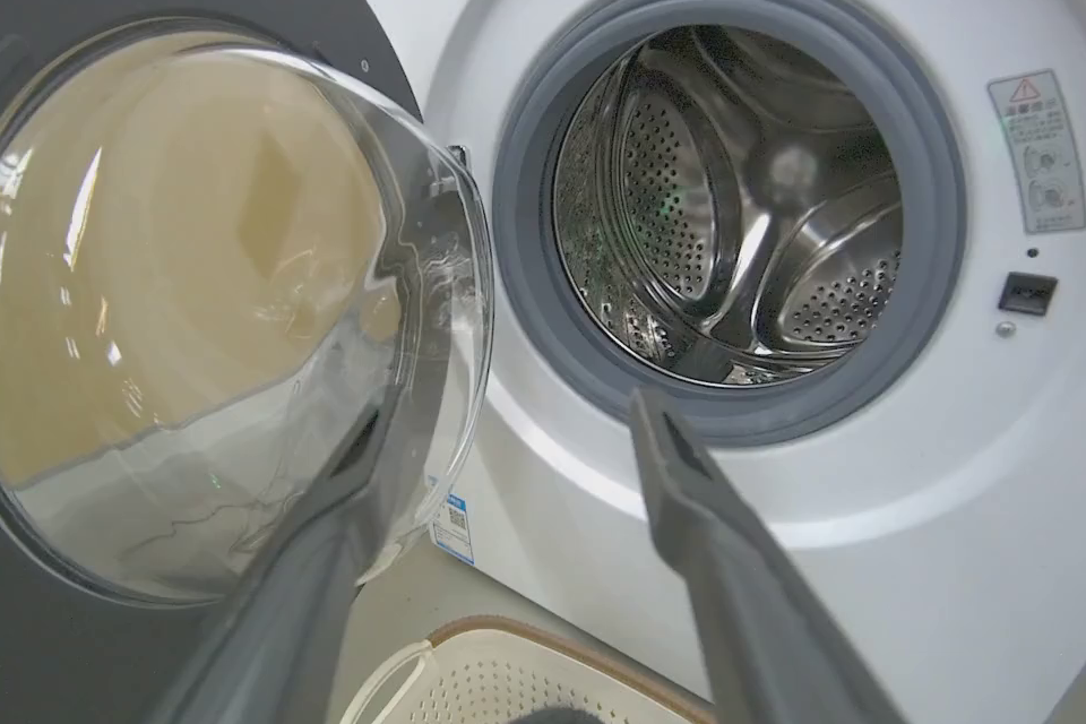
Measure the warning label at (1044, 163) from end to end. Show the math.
Real size ~ 7.9 cm
Edges: (1022, 76), (1062, 230)
Size in the image = sqrt((1062 - 1022)**2 + (230 - 76)**2) = 159 px
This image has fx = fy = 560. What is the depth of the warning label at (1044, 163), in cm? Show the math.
Distance from the camera = focal length * real size / size in the image = 560 * 7.9 / 159 = 27.8 cm
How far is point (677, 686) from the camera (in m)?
0.573
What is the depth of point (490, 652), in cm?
51.2
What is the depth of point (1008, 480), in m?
0.315
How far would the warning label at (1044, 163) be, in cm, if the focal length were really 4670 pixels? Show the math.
Distance from the camera = focal length * real size / size in the image = 4670 * 7.9 / 159 = 232.0 cm
